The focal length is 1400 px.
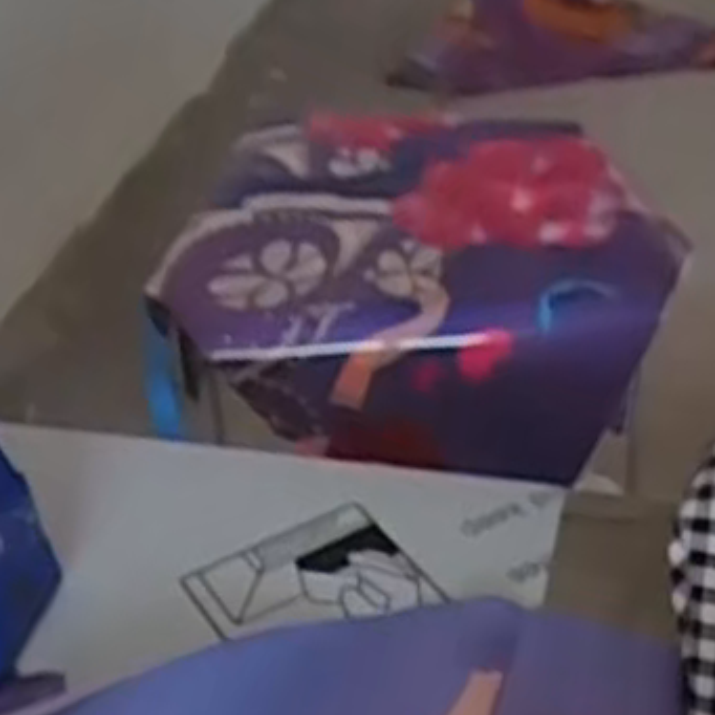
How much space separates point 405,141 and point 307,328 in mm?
307

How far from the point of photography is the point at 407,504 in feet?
2.183

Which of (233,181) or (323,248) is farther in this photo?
(233,181)

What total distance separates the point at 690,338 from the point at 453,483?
0.926m

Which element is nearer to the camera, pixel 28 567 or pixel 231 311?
pixel 28 567

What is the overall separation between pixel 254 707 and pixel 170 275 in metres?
0.408

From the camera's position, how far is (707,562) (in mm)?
547

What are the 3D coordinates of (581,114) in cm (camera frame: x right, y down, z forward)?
(42.0, -45.3, 265.2)

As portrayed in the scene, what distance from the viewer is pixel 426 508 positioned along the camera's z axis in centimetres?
66.0

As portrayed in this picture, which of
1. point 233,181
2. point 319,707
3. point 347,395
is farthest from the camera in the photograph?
point 233,181

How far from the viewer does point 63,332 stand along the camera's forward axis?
73.14 inches

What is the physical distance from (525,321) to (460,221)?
13.9cm

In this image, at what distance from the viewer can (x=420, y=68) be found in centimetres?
278.1

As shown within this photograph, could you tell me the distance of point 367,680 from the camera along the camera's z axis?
0.578 meters

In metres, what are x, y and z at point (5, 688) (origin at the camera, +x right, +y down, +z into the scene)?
(-0.144, 0.135, 0.571)

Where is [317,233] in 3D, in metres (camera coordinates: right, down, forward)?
(-0.027, -0.085, 0.981)

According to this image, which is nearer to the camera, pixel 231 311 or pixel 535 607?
pixel 535 607

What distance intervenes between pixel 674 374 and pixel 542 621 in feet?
3.350

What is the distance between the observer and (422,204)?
1018 mm

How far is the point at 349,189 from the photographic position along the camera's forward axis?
3.426 ft

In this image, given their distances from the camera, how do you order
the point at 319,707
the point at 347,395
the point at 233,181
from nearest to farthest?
the point at 319,707, the point at 347,395, the point at 233,181

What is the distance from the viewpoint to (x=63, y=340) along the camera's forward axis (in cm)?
185.2

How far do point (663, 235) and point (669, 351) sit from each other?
57.7 centimetres
